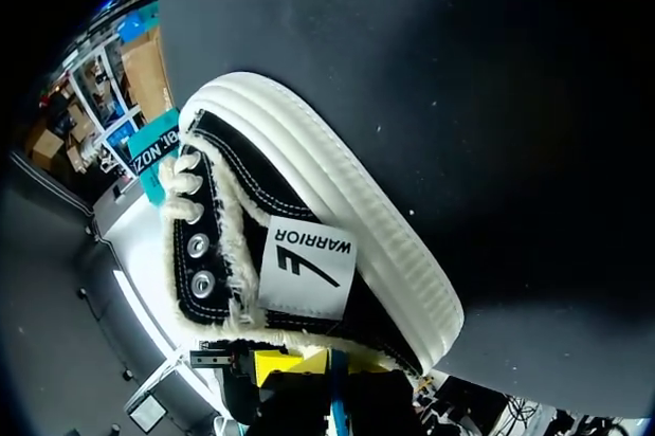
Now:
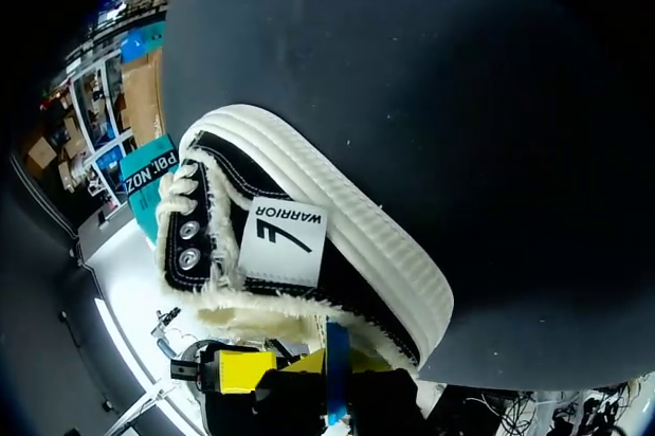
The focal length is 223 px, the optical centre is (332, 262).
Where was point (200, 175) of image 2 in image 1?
[204, 169]
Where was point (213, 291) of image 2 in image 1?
[234, 327]
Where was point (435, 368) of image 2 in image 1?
[454, 367]
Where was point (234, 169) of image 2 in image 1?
[244, 168]
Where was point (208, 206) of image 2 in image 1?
[218, 217]
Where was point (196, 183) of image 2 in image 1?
[200, 179]
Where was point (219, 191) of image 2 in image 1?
[228, 197]
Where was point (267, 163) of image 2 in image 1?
[285, 158]
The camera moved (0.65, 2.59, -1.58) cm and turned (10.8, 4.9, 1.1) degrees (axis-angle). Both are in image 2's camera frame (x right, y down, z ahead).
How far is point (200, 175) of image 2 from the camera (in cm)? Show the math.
Same point in image 1: (204, 169)
Lens distortion: too large to triangulate
Depth by eye ≈ 11.0 cm
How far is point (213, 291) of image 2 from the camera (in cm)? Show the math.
Same point in image 1: (234, 327)
Lens distortion: too large to triangulate
Depth by eye ≈ 8.0 cm
